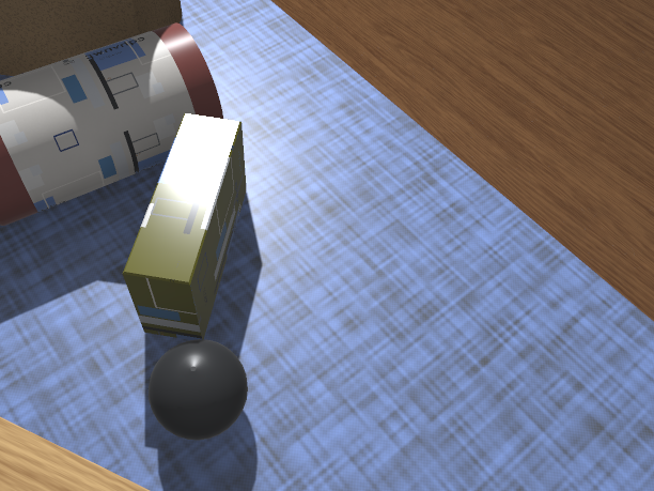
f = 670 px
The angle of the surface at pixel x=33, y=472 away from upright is 90°.
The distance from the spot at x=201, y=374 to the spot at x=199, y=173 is 3.8 inches.
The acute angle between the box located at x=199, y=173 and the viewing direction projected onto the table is 4°.
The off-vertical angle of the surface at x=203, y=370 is 79°.
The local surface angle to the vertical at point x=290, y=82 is 90°.
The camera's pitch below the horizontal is 56°.
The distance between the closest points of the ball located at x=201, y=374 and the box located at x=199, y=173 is 0.4 inches.
